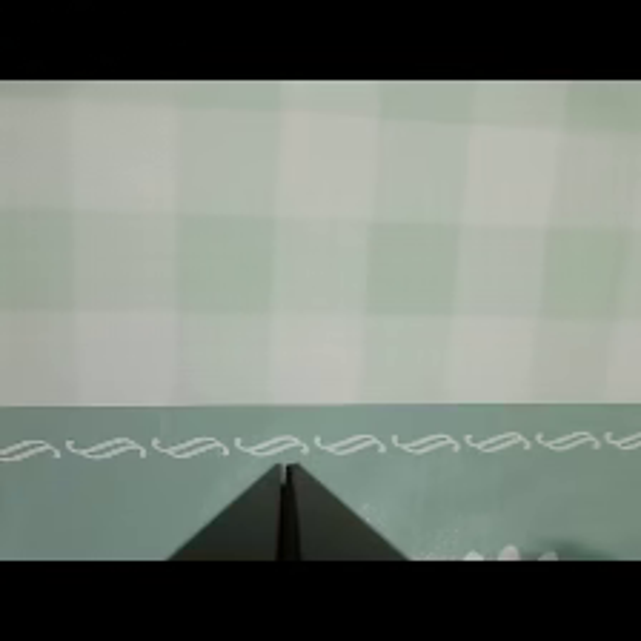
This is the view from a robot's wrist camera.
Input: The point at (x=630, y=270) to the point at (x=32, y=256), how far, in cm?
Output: 26.7 centimetres.
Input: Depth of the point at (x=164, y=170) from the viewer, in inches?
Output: 10.3 inches.
